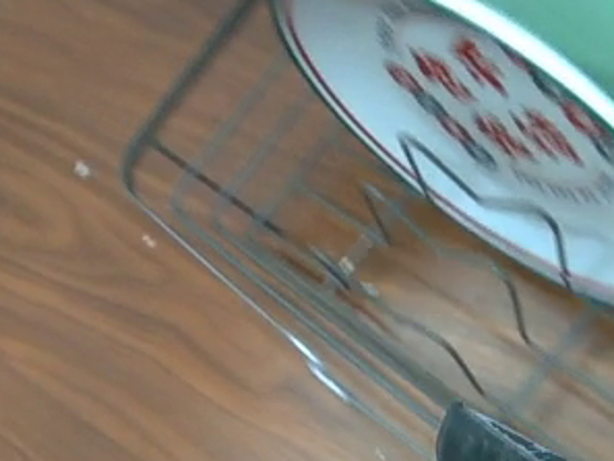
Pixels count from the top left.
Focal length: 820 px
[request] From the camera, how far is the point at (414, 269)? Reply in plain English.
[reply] 43.2 cm, roughly.
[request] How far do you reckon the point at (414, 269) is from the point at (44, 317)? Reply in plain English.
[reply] Roughly 24.5 cm.
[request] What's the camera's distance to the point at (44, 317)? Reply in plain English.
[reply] Close to 51.7 cm.
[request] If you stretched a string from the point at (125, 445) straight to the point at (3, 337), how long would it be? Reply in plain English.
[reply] 13.1 cm or so.
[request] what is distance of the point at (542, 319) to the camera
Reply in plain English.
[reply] About 39.7 cm.
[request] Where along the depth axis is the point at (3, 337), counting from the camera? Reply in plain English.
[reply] The camera is 52.4 cm from the point at (3, 337).
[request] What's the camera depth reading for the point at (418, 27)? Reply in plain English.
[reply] Roughly 31.3 cm.
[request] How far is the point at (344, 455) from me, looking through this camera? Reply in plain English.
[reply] About 40.6 cm from the camera.
